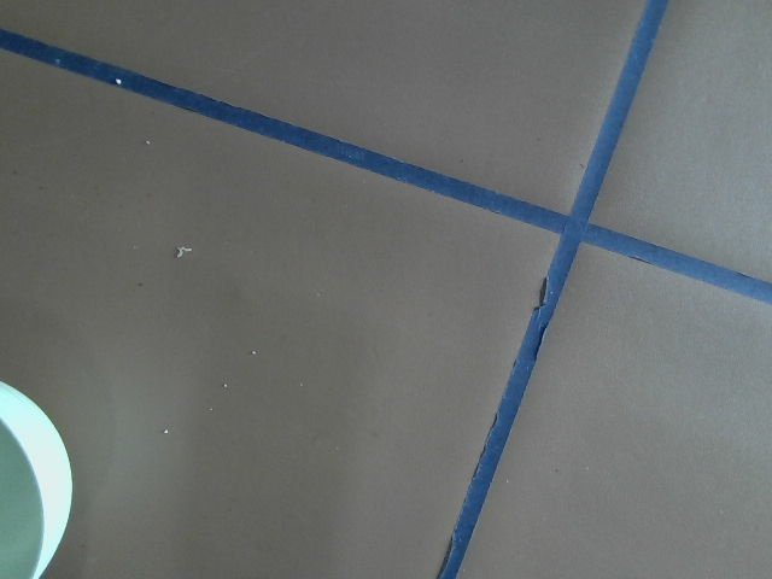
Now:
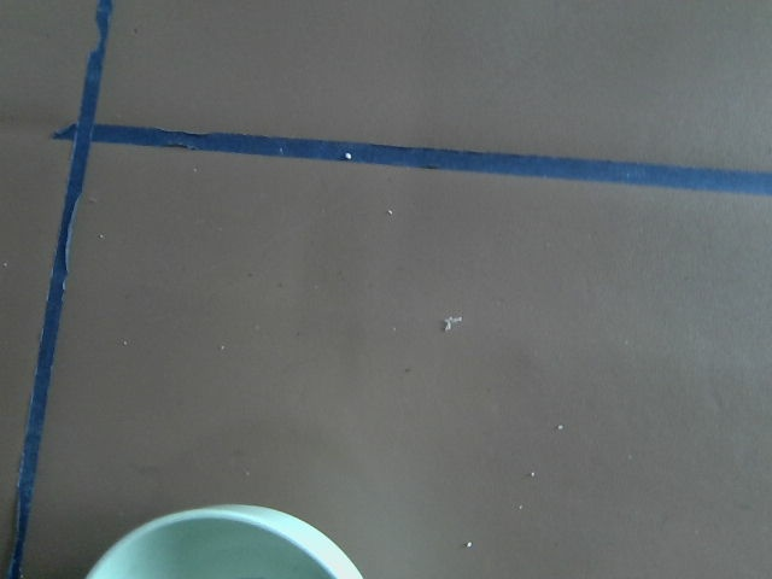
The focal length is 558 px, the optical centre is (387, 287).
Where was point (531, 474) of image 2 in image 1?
[224, 385]
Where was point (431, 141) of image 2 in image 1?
[193, 86]
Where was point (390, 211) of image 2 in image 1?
[147, 141]
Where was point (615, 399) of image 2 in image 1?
[301, 338]
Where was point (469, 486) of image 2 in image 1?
[174, 386]
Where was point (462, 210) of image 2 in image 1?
[209, 155]
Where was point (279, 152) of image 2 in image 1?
[55, 62]
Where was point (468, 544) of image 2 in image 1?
[165, 431]
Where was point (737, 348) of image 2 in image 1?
[400, 315]
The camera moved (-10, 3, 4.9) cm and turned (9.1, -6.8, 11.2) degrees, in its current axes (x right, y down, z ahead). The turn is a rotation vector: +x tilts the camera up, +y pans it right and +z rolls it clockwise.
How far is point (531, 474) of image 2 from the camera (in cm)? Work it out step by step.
In image 1: (224, 385)
Lens distortion: small
With the camera's turn undone = (224, 385) rotated by (-9.1, 6.8, -11.2) degrees = (319, 500)
Shift in x = 319 - 531 = -212 px
Pixels from centre = 319 - 387 = -68 px
Depth = (focal length * move right - pixels from centre * move ahead) / shift = (558 * (-10) - (-68) * 4.9) / (-212) = (-5580 - (-333.2)) / (-212) = -5246.8 / (-212) = 24.7 cm
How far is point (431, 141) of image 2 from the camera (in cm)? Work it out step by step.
In image 1: (193, 86)
Lens distortion: small
With the camera's turn undone = (193, 86) rotated by (-9.1, 6.8, -11.2) degrees = (246, 218)
Shift in x = 246 - 431 = -185 px
Pixels from centre = 246 - 387 = -141 px
Depth = (focal length * move right - pixels from centre * move ahead) / shift = (558 * (-10) - (-141) * 4.9) / (-185) = (-5580 - (-690.9)) / (-185) = -4889.1 / (-185) = 26.4 cm
